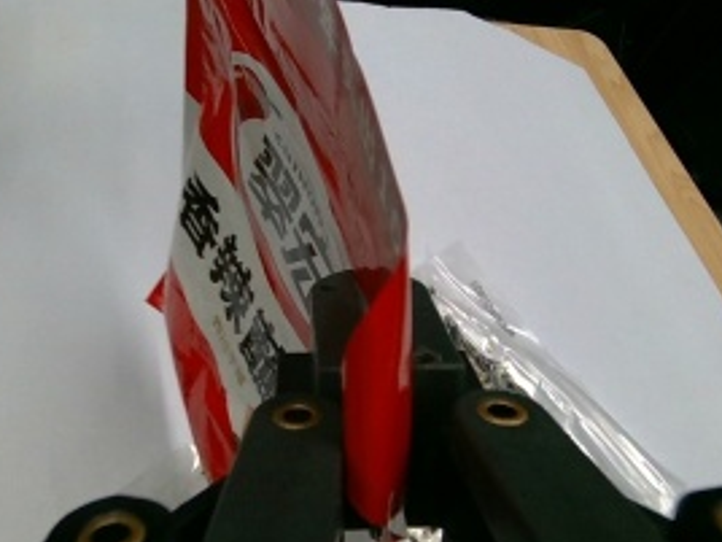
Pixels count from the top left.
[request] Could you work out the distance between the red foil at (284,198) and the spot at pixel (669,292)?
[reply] 405mm
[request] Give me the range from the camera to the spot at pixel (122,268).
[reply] 318mm
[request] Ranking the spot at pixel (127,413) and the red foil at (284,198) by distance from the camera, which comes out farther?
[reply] The spot at pixel (127,413)
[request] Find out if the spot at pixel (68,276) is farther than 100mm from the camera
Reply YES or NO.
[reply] YES
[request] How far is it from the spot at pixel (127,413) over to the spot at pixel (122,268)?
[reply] 84mm
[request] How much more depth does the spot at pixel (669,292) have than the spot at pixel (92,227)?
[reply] 120mm
